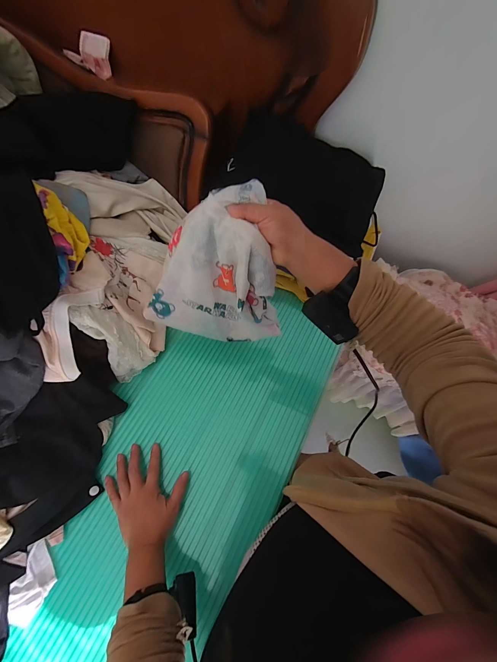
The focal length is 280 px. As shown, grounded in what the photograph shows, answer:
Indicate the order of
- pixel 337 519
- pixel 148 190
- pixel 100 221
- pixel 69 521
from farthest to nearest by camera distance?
pixel 148 190 → pixel 100 221 → pixel 69 521 → pixel 337 519

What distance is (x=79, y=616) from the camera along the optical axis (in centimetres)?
41.9

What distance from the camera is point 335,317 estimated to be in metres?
0.345

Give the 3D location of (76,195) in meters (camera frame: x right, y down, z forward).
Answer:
(-0.341, -0.270, 0.552)

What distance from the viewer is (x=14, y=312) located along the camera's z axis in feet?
1.291

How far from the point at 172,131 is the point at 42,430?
2.232 ft

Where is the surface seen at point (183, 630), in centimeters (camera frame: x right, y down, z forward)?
(-8.0, 36.9, 34.2)

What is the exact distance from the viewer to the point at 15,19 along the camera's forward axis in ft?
2.370

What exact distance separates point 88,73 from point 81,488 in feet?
2.986

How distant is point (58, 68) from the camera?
652 millimetres

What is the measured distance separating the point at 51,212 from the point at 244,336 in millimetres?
381

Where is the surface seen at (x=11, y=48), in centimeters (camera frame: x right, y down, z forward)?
(-50.5, -60.3, 59.4)

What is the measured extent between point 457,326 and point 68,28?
1.119 metres

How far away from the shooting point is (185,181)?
684mm

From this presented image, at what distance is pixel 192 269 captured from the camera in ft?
1.382

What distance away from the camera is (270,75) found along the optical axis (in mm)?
598

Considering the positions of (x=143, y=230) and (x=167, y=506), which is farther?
(x=143, y=230)

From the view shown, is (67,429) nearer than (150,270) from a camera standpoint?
Yes

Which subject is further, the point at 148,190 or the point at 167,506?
the point at 148,190

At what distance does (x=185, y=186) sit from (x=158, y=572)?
76.6cm

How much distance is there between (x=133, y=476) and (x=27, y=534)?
0.162 m

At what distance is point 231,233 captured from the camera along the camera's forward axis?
359 millimetres

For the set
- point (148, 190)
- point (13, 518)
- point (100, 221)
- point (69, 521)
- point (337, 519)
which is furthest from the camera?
point (148, 190)
